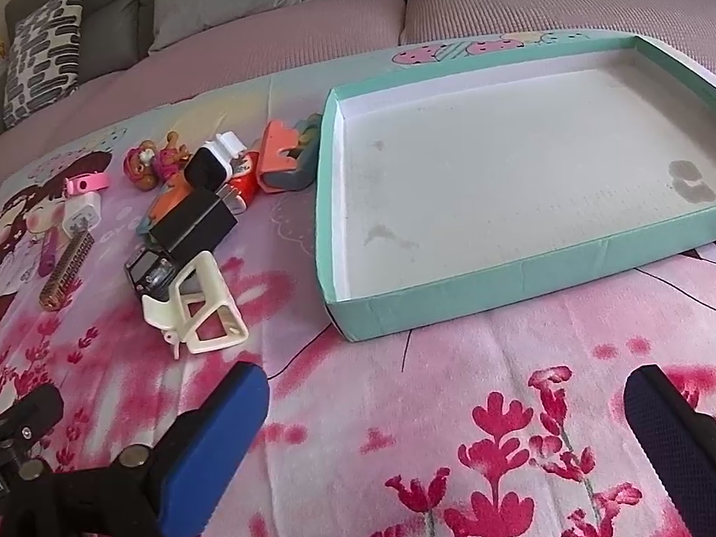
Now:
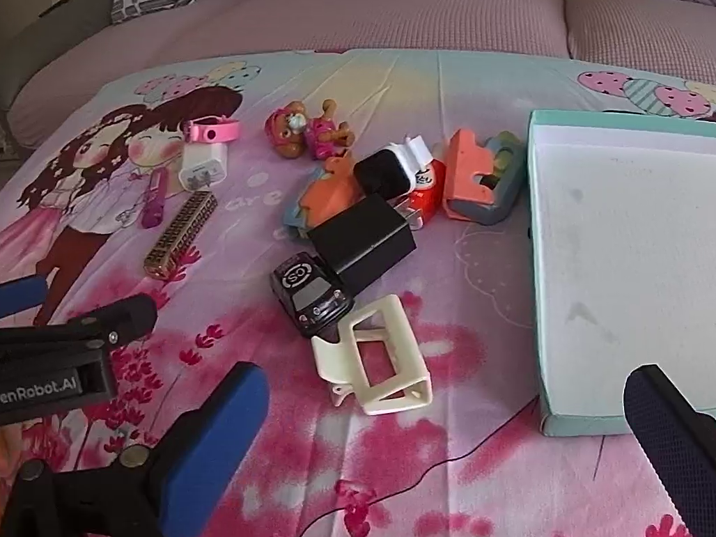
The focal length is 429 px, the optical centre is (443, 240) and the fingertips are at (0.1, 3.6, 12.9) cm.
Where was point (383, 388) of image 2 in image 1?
[194, 322]
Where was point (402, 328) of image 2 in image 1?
[211, 273]
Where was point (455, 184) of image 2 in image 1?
[263, 162]
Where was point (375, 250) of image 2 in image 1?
[197, 226]
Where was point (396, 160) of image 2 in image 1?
[212, 155]
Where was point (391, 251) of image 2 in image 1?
[213, 226]
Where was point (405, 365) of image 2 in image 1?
[208, 297]
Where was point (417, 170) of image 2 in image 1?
[231, 160]
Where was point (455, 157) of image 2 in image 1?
[265, 143]
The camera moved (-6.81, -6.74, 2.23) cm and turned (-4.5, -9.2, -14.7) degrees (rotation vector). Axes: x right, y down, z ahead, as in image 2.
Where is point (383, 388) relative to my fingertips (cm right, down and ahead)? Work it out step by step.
Same point in image 1: (194, 322)
Lens distortion: noticeable, but triangulation still works here
Without the rotation = (194, 322) rotated by (4.5, 9.2, 14.7) degrees = (272, 231)
Shift in y = 231 - 388 = -157 px
Pixels from centre = 231 - 240 = -9 px
Depth = (focal length * move down - pixels from centre * move ahead) / shift = (429 * (-6.74) - (-9) * 2.23) / (-157) = (-2891.46 - (-20.07)) / (-157) = -2871.39 / (-157) = 18.3 cm
Right of the camera: about -2.7 cm
Down from the camera: about 6.6 cm
From the fingertips = (right, down, depth) - fingertips = (-2.7, 6.6, 18.3) - (0.1, 3.6, 12.9) = (-2.8, 3.0, 5.4) cm
Between the fingers? no
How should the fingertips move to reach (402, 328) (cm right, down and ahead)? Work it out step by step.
Same point in image 1: (211, 273)
Lens distortion: noticeable, but triangulation still works here
Without the rotation = (211, 273) rotated by (4.5, 9.2, 14.7) degrees = (296, 191)
Shift in y = 191 - 328 = -137 px
Pixels from centre = 191 - 240 = -49 px
Depth = (focal length * move down - pixels from centre * move ahead) / shift = (429 * (-6.74) - (-49) * 2.23) / (-137) = (-2891.46 - (-109.27)) / (-137) = -2782.19 / (-137) = 20.3 cm
Right of the camera = (x - centre x) * depth / focal length = (402 - 443) * 20.3 / 429 = -1.9 cm
Down from the camera = (y - centre y) * depth / focal length = (328 - 240) * 20.3 / 429 = 4.2 cm
From the fingertips = (right, down, depth) - fingertips = (-1.9, 4.2, 20.3) - (0.1, 3.6, 12.9) = (-2.0, 0.6, 7.4) cm
Between the fingers? no
